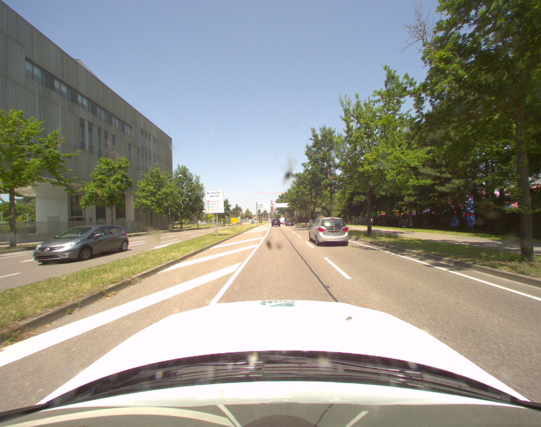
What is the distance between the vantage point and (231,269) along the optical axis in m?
6.59

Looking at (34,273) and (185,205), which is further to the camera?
(185,205)

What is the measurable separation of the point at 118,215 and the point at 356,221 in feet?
164

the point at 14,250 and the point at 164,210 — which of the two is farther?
the point at 164,210

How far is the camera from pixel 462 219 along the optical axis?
2211cm

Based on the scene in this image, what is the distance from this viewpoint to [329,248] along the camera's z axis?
35.2ft

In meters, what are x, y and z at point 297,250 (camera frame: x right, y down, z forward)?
(1.26, 1.71, 10.08)

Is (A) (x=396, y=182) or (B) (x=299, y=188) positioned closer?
(A) (x=396, y=182)

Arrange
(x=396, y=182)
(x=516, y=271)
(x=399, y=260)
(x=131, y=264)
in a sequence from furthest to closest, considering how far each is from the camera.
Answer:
1. (x=396, y=182)
2. (x=399, y=260)
3. (x=131, y=264)
4. (x=516, y=271)

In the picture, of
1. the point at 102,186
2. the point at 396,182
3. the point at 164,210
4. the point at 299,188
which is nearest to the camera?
the point at 396,182

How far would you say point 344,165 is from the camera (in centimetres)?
1648

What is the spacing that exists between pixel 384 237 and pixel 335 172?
1143 cm

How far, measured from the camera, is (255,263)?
7.35 meters

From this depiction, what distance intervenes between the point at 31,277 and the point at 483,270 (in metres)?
12.7

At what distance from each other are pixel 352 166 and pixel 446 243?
27.7 feet

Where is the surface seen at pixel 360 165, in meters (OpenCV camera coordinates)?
(6.30, -3.36, 15.28)

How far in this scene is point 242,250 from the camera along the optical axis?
405 inches

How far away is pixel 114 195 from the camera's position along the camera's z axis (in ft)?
84.2

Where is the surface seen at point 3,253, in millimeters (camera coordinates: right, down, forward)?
(-17017, 2552, 14268)

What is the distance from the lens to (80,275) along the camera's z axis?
546 centimetres

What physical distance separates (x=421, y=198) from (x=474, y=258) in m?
19.3

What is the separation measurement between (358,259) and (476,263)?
3143mm

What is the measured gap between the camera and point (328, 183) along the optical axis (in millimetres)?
24072
